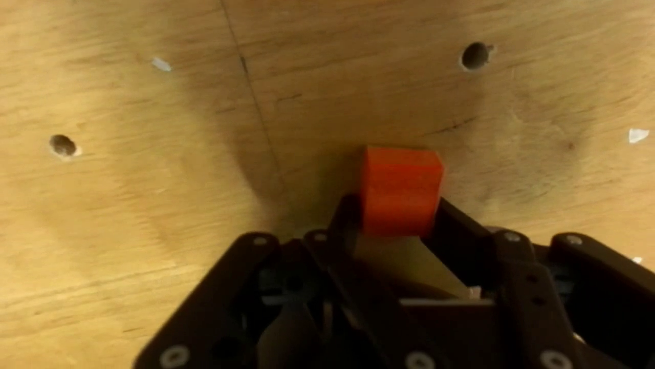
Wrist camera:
Query: Tell me how far into the scene the flatter red-orange block sits, measured from the camera. I need it in millimetres. Just the number.
Result: 134
Query: narrower than 57 mm, the flatter red-orange block?
Result: Yes.
